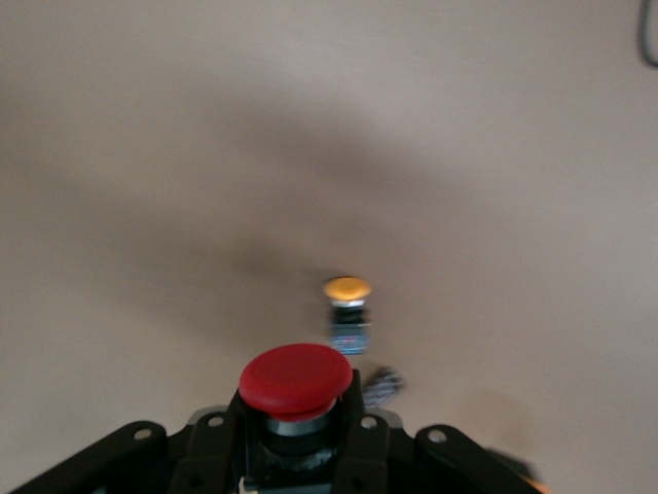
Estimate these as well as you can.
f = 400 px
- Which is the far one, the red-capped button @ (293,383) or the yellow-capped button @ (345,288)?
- the yellow-capped button
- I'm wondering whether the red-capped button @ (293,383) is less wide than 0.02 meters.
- no
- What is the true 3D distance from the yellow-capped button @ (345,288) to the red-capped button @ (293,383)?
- approx. 28.2 centimeters
